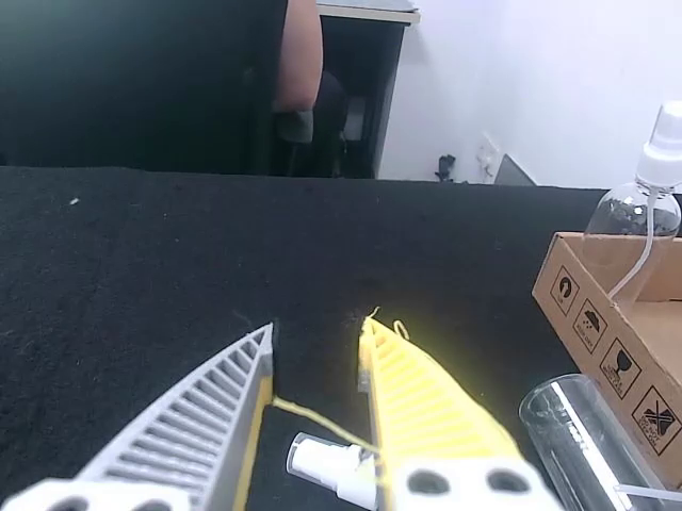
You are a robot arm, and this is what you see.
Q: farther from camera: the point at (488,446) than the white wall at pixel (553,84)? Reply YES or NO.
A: NO
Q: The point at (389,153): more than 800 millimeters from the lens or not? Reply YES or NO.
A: YES
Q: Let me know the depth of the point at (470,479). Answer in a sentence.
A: From the lens, the point at (470,479) is about 7.6 centimeters away.
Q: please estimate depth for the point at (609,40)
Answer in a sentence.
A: From the lens, the point at (609,40) is about 96.8 centimeters away.
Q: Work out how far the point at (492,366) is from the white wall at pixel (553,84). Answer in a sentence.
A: As the crow flies, the point at (492,366) to the white wall at pixel (553,84) is 101.4 centimeters.
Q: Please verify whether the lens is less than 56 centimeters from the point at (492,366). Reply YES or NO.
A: YES
